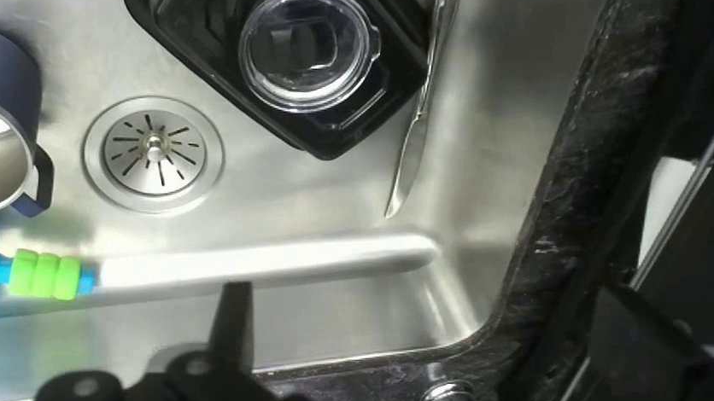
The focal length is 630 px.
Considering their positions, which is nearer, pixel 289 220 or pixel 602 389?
pixel 602 389

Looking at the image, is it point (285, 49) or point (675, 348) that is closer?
point (675, 348)

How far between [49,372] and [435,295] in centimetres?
34.4

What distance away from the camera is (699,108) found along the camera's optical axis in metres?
0.366

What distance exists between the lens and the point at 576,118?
1.346 feet

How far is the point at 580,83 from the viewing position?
1.309 ft

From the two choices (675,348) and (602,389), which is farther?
(602,389)

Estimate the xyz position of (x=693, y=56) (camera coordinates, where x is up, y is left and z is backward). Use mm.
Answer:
(79, -186, -367)

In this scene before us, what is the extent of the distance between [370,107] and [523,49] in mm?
117

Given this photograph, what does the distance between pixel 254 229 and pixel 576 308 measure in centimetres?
28.6

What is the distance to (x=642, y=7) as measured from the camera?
366mm

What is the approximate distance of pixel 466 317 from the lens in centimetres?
56.7

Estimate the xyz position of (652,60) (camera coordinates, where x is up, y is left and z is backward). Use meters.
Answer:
(0.082, -0.173, -0.387)

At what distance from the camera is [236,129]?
507 millimetres

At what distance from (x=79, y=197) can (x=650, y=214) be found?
42.8 centimetres

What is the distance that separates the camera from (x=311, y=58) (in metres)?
0.414

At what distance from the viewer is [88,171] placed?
1.635 feet
